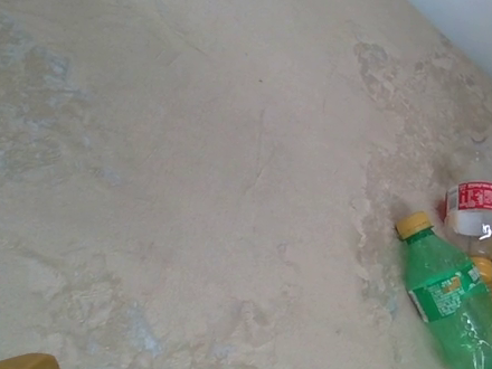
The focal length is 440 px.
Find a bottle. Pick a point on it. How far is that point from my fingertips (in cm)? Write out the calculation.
Where the fingertips would meet: pixel (275, 368), depth ≈ 9.4 cm
Bottle: pixel (448, 293), depth ≈ 37.1 cm
Ahead = object depth − fingertip depth = 37.1 − 9.4 = 27.7 cm
Right of the fingertips ≈ 15.1 cm
Down from the fingertips ≈ 3.7 cm
Total distance = √(ahead² + right² + down²) = √(27.7² + 15.1² + 3.7²) = 31.8 cm
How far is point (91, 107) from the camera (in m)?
0.279
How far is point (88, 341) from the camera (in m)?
0.242
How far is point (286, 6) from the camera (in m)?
0.418
